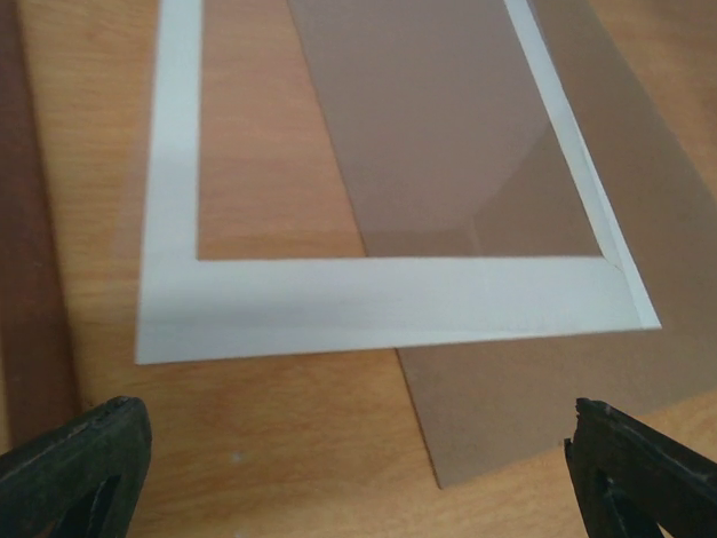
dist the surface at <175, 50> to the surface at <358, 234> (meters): 0.162
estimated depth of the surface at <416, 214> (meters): 0.269
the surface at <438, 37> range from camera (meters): 0.345
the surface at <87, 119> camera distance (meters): 0.237
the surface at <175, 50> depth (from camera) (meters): 0.272
